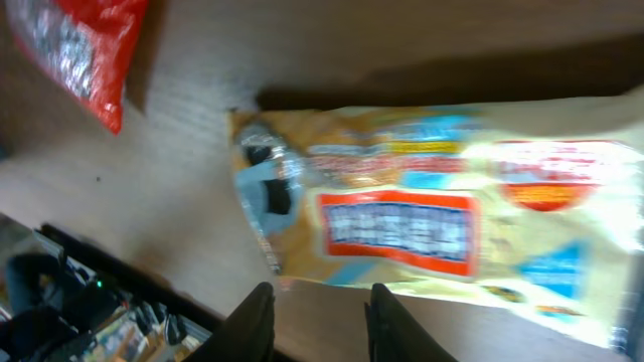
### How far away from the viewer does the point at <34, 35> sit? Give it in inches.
9.1 in

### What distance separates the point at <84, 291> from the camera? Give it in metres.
0.499 m

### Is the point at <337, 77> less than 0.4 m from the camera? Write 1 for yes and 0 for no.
1

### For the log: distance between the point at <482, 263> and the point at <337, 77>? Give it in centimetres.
12.4 cm

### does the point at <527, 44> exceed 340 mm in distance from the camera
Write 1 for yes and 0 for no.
0

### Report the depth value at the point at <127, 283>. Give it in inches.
20.8 in

